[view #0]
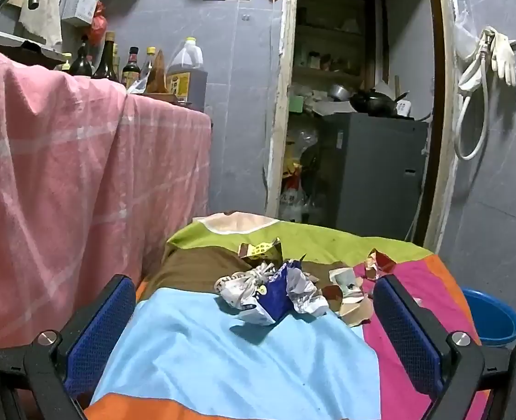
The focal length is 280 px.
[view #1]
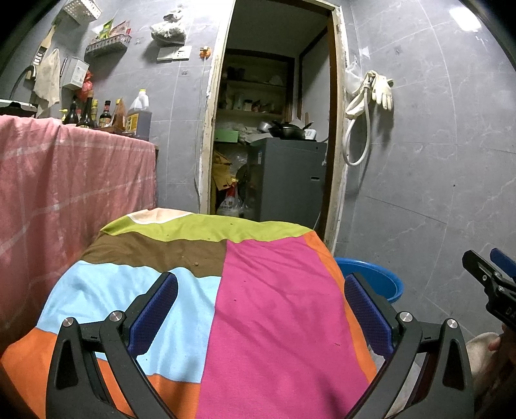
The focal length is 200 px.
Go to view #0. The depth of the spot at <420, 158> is 131.0 cm.
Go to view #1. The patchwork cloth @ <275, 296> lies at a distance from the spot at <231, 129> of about 206.0 cm.
